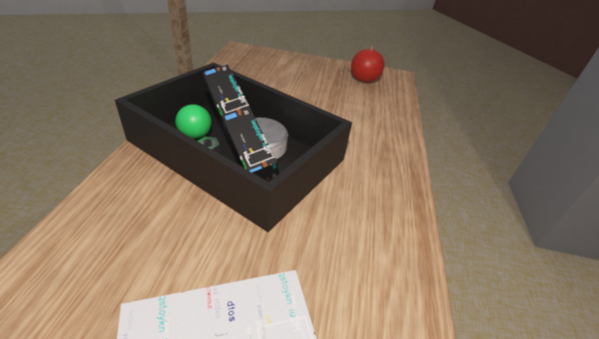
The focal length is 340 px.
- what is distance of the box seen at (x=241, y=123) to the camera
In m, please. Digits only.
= 0.485
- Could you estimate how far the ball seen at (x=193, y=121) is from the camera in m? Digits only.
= 0.527
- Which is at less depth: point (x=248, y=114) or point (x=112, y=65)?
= point (x=248, y=114)
